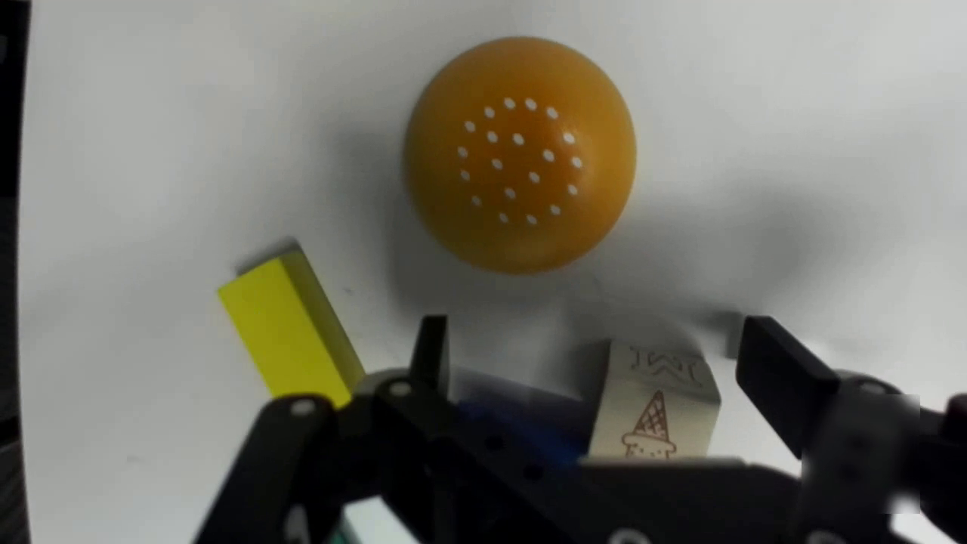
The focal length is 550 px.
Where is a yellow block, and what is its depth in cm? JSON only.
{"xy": [292, 333], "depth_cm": 18.4}
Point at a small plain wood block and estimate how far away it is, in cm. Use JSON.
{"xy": [650, 412], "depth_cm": 14.3}
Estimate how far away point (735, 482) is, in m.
0.092
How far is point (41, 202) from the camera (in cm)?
21.5
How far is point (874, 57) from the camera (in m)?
0.143
